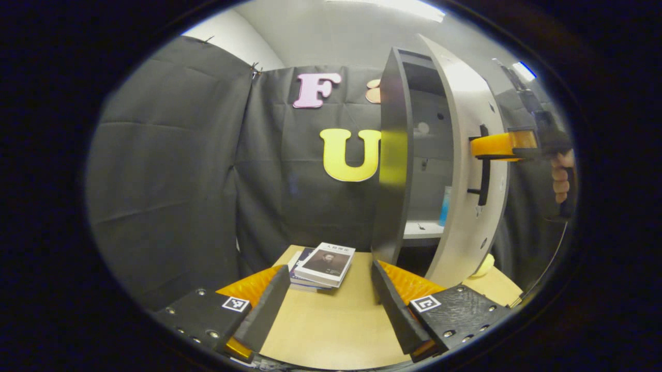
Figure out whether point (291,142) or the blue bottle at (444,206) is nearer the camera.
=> The blue bottle at (444,206).
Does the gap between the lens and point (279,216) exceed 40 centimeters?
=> No.
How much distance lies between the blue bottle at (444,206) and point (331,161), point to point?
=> Around 17.0 centimeters.
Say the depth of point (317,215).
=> Around 24.8 centimeters.
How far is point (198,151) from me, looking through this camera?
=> Around 15.9 centimeters.
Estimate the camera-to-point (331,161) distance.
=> Around 24.3 centimeters.
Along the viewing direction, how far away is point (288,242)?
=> Around 25.2 centimeters.
